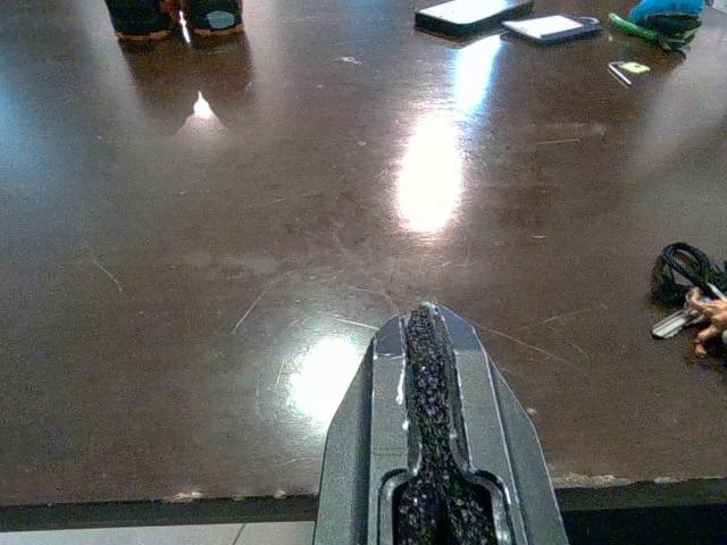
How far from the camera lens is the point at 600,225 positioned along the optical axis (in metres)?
0.265

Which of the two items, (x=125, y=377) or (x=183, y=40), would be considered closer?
(x=125, y=377)

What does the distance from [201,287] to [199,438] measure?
8.1 cm

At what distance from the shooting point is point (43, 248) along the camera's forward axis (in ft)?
0.824

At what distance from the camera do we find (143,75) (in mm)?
443

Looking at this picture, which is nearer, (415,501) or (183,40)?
(415,501)

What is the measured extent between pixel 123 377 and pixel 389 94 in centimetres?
31.6

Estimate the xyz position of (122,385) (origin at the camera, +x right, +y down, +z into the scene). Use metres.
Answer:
(-0.098, 0.045, 0.188)

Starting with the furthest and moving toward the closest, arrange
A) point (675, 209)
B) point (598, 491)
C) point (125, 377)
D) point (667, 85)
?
point (667, 85) → point (675, 209) → point (125, 377) → point (598, 491)

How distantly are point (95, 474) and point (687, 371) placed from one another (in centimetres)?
23.0

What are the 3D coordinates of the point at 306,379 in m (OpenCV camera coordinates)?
(-0.025, 0.043, 0.190)

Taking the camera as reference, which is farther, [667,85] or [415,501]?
[667,85]

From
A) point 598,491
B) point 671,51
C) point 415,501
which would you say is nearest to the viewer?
point 415,501

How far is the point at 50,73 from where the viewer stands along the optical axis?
0.446m

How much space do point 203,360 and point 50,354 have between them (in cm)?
6.6

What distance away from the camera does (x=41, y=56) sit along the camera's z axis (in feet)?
1.568

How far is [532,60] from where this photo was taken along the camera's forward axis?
0.469 metres

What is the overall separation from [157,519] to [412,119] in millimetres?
312

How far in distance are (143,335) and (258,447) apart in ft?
0.259

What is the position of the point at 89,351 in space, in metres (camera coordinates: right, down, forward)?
(-0.119, 0.033, 0.200)

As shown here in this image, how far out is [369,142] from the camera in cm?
34.1

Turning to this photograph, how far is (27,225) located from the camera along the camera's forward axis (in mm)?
266

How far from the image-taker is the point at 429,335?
0.306 feet
